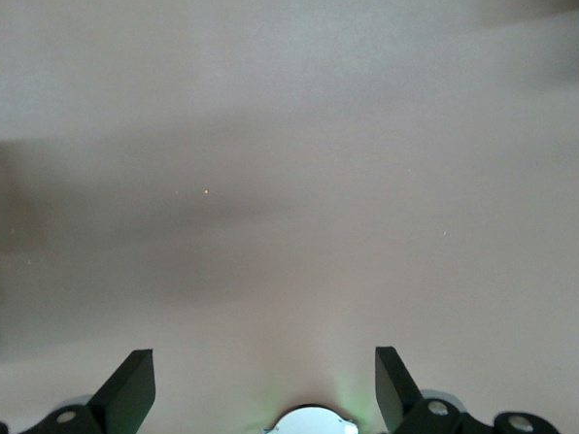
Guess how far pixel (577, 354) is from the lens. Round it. Somewhere near 73 centimeters.
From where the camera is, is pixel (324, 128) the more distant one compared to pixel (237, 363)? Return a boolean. False
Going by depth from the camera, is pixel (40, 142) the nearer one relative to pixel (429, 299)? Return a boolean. True
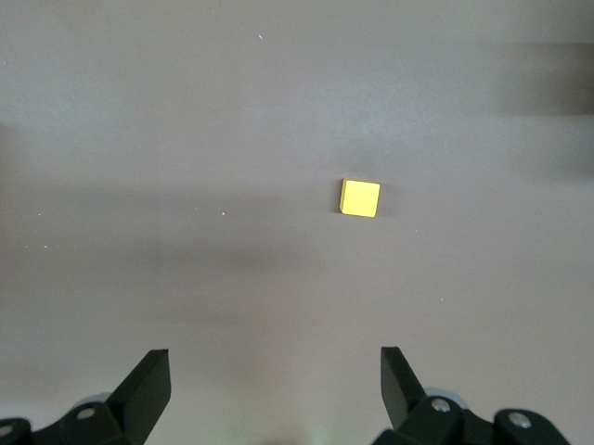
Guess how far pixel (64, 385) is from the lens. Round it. Somewhere near 66 centimeters.
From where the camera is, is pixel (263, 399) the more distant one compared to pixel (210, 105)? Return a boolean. True
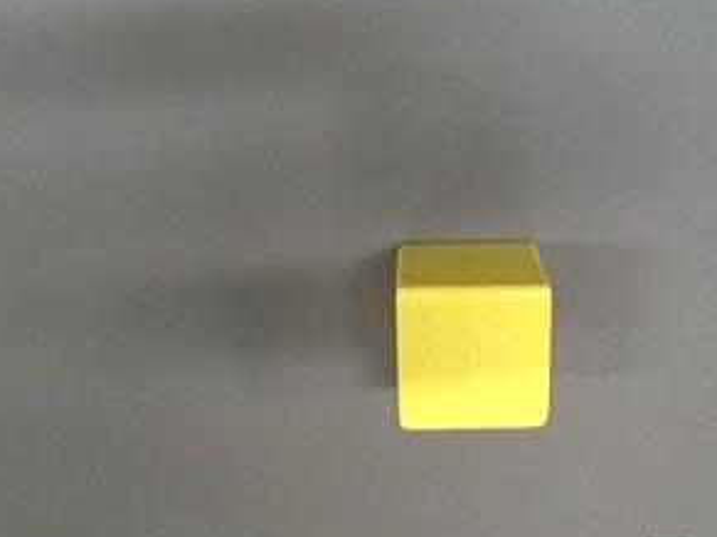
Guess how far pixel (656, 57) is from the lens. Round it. Somewhere near 32 centimeters.
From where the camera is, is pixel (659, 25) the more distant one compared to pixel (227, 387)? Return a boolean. False
